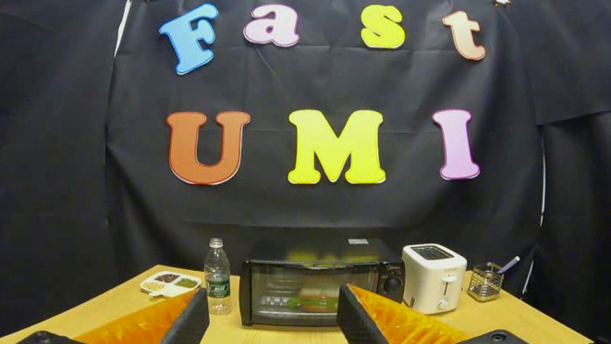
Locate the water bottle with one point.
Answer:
(217, 276)

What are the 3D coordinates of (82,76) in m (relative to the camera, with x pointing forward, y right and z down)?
(0.766, -0.772, -0.379)

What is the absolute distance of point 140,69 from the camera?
0.966 meters

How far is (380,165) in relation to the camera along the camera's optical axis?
1.003 m

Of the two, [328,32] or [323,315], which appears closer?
[323,315]

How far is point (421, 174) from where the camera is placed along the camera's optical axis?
98.1cm

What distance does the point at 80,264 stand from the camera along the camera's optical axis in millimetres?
759

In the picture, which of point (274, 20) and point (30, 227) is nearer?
point (30, 227)

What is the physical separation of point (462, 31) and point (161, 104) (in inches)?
51.05

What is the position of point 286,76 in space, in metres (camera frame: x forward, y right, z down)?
(1.015, -0.065, -0.392)

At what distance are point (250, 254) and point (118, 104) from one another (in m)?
0.862

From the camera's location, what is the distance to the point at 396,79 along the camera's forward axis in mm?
1026

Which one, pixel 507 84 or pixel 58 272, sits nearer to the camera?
pixel 58 272

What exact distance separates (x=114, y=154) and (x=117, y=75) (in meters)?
0.370

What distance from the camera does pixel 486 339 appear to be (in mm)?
73

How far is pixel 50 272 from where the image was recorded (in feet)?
2.064

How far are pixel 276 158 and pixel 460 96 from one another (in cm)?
75.9

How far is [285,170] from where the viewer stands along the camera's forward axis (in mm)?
996
